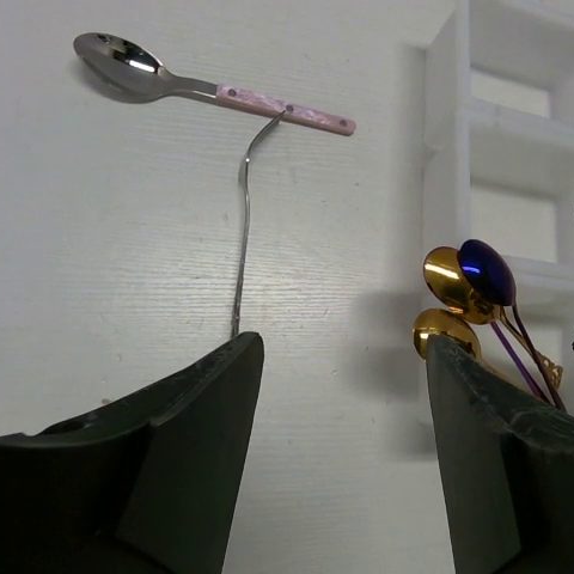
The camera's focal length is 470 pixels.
| end effector lateral offset to the pink-handled spoon seen at (x=213, y=86) | Left 111 millimeters. |
| axial distance tip to the pink-handled spoon seen at (x=213, y=86) | 274 millimeters. |
